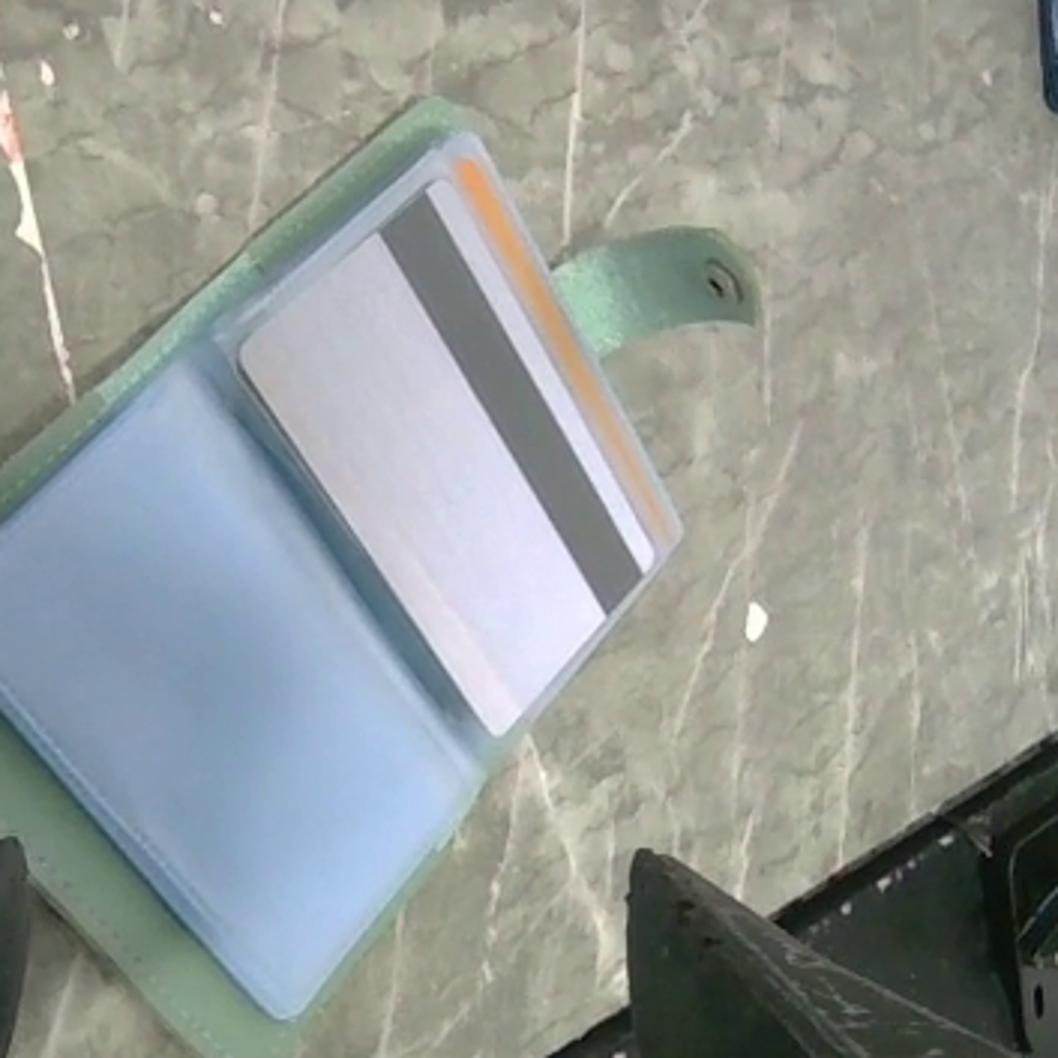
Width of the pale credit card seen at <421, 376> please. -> Roughly 8.5 cm
